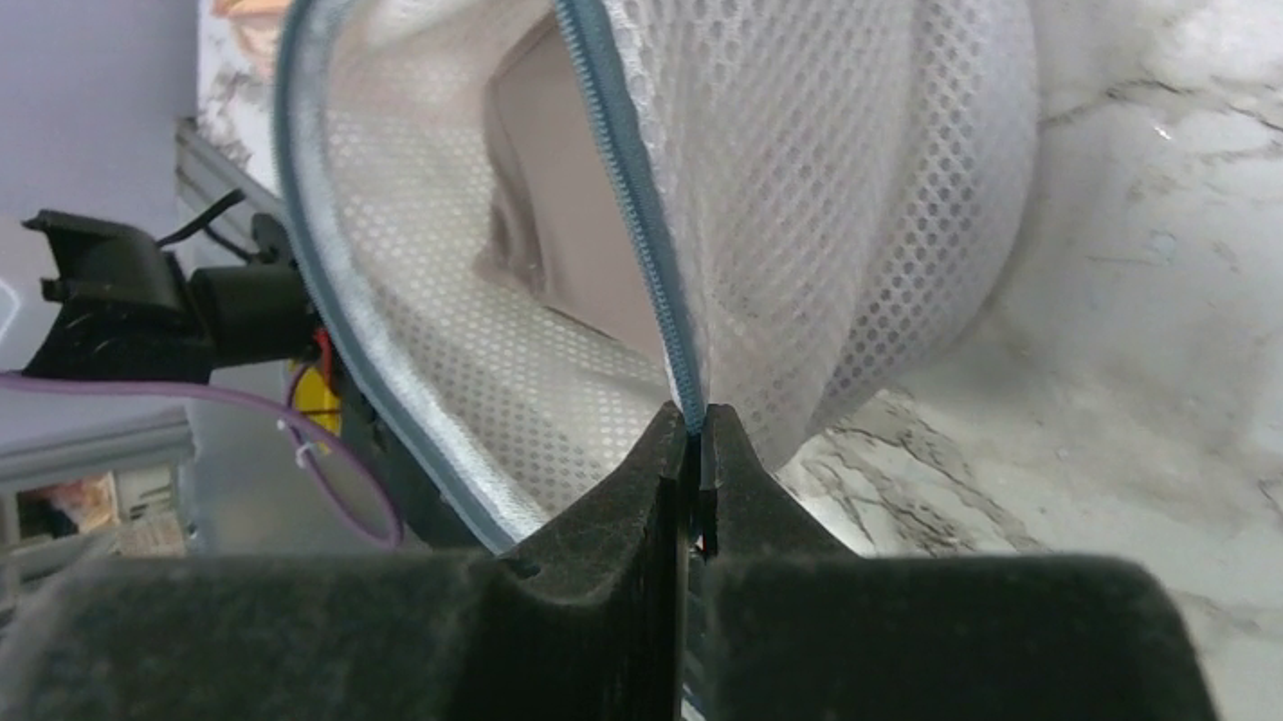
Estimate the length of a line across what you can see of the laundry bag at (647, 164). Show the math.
Real span: about 19.7 cm
Edges: (301, 266), (1032, 51)
Span in pixels = sqrt((1032 - 301)^2 + (266 - 51)^2) = 762 px
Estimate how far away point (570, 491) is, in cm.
19.4
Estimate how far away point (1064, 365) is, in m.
0.20
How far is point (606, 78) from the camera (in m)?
0.12
